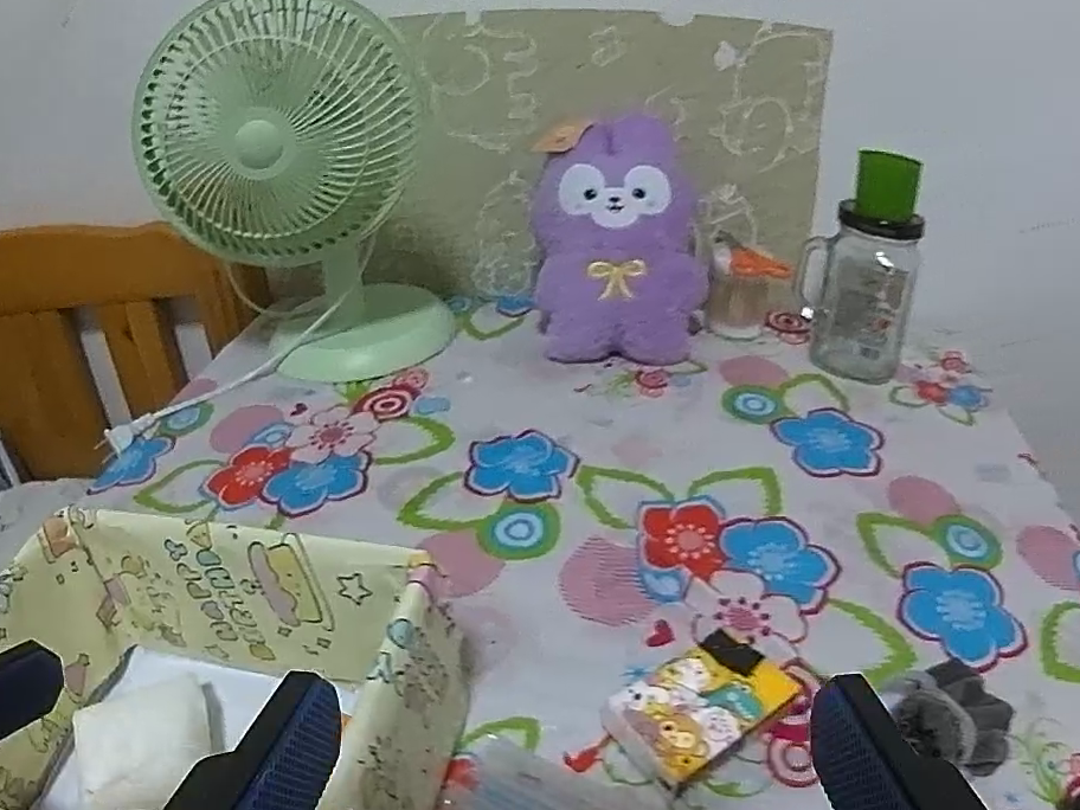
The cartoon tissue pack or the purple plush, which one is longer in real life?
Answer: purple plush
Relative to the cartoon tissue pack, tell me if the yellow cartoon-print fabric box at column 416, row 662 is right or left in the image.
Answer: left
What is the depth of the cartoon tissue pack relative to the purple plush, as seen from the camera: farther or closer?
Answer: closer
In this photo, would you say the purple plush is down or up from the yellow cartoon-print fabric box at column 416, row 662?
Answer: up
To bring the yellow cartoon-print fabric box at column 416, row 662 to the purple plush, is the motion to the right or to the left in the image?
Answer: right
